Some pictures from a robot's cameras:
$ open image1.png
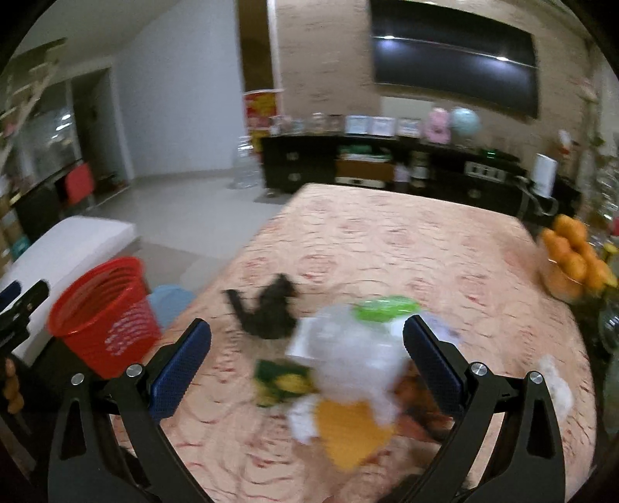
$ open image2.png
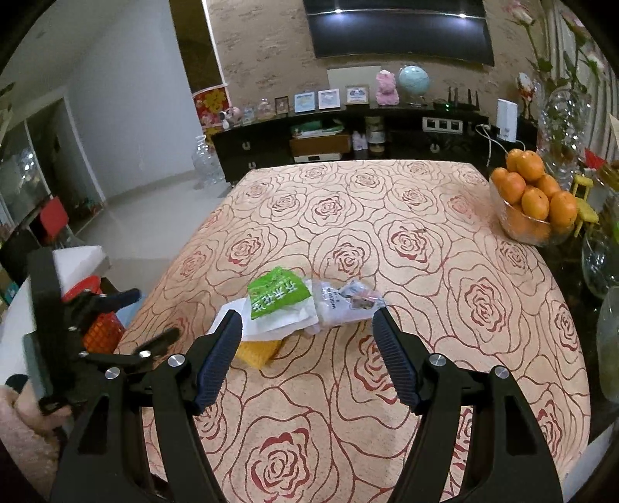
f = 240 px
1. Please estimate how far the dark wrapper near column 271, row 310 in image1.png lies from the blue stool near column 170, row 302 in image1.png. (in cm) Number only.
37.5
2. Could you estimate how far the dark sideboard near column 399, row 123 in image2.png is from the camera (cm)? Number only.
111.8
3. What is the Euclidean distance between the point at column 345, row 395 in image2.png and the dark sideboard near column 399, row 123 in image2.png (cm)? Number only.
135.9
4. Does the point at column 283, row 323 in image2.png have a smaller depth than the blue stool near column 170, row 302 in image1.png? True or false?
true
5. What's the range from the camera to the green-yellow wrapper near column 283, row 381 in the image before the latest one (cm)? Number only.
19.7
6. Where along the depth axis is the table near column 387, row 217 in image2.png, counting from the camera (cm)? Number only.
38.4
